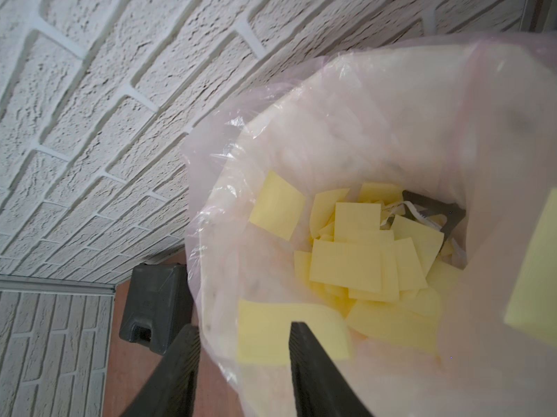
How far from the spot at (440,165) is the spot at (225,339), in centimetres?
It's about 21.8 cm.
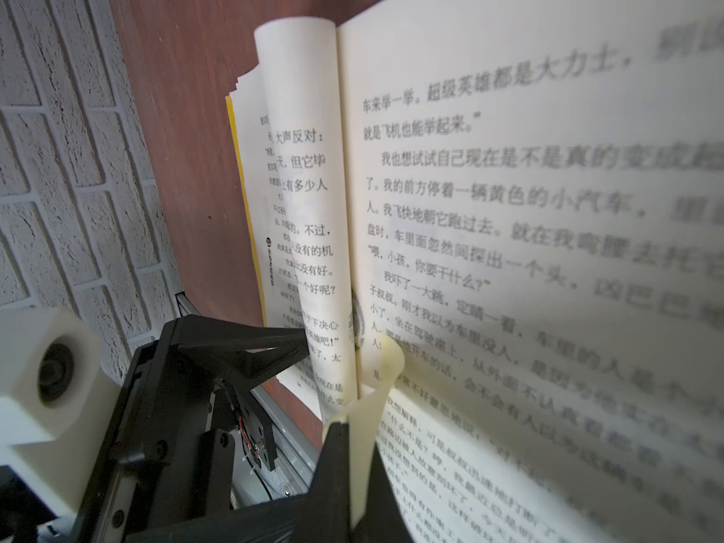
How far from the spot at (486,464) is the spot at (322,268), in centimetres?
It's about 8.8 cm.
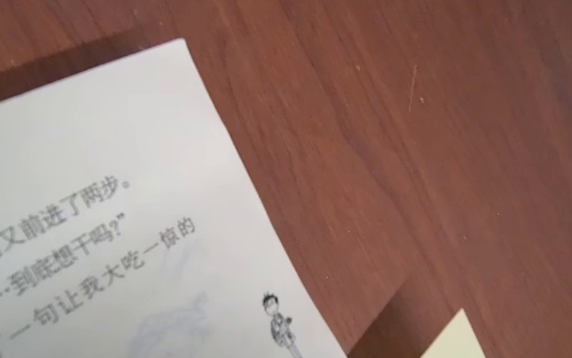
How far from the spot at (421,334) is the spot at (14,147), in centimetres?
It's about 14.3 cm.
